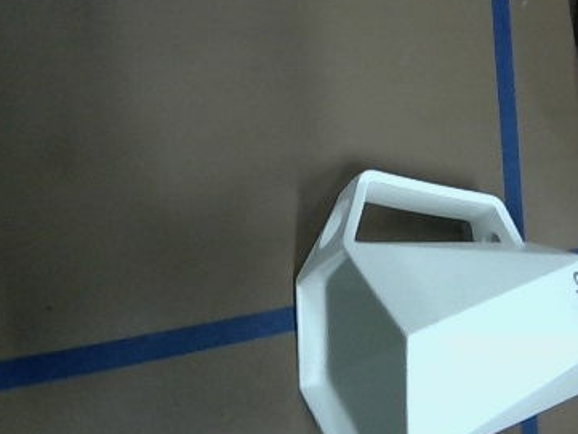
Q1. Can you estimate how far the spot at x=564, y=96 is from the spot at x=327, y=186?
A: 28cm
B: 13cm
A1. B

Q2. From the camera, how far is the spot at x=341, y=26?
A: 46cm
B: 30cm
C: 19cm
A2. B

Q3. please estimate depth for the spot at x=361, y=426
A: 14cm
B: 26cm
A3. B

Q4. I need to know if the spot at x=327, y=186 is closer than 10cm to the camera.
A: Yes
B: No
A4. B

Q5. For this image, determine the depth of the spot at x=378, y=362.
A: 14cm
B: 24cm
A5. B

